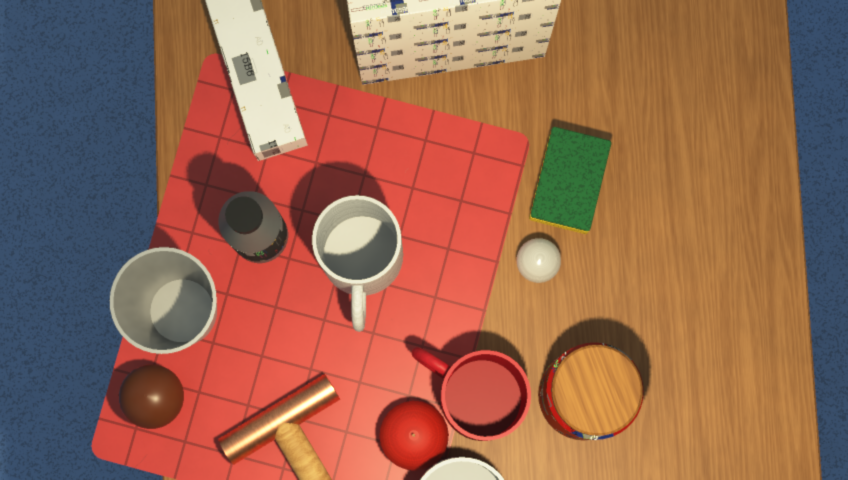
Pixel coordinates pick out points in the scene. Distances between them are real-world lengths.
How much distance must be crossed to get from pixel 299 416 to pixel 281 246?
152mm

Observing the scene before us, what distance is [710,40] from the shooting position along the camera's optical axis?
4.812 feet

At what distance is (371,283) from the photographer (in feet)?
4.427

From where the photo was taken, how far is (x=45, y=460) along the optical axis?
2292 mm

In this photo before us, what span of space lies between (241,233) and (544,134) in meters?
0.308

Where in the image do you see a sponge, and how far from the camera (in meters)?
(570, 180), 1.425 meters

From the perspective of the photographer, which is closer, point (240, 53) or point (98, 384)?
point (240, 53)

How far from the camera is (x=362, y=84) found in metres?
1.461

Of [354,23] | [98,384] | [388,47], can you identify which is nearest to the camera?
[354,23]

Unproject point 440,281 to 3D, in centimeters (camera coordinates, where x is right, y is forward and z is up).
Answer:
(1.5, 143.8, -3.8)

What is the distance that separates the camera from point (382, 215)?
1.391 m

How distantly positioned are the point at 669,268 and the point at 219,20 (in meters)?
0.464

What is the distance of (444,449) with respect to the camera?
1383 mm

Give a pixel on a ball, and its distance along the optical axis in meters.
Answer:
[538, 260], 1.401 meters

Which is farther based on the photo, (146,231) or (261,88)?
(146,231)

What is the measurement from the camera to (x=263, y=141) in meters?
1.417

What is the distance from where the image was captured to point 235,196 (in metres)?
1.353

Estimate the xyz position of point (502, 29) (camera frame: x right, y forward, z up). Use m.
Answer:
(0.066, 1.342, 0.178)

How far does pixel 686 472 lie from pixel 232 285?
44.0 cm
